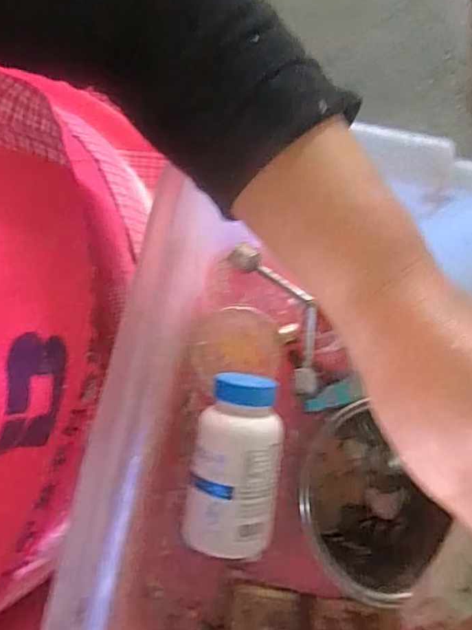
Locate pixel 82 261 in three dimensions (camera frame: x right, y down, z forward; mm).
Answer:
(-75, -30, 264)

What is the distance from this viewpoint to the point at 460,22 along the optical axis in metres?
1.02

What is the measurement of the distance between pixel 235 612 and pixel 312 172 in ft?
1.16

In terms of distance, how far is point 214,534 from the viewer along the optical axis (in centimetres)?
39.8

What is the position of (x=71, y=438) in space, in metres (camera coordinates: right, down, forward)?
(-0.076, 0.052, 0.277)

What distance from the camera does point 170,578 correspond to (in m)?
0.46

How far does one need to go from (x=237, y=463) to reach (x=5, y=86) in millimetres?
279

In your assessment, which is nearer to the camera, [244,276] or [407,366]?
[407,366]

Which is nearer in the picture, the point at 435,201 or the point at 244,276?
the point at 435,201

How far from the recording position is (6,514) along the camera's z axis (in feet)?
0.82

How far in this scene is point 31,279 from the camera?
0.22 m

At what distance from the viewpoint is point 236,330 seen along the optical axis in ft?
1.46

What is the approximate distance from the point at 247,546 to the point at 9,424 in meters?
0.24

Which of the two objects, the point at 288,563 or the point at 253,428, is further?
the point at 288,563

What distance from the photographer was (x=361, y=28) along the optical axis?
3.540 feet

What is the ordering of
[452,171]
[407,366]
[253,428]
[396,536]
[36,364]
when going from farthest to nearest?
[396,536] > [253,428] > [452,171] > [36,364] > [407,366]

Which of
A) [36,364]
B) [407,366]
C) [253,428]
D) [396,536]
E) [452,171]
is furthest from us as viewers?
[396,536]

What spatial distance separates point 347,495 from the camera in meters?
0.45

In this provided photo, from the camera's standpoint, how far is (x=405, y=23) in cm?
105.6

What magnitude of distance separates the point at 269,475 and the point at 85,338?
19.2 cm

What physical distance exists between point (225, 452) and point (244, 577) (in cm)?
11.7

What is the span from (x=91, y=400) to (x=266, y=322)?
19.9cm

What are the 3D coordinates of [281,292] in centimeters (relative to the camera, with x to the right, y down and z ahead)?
(4.3, -2.7, 47.3)
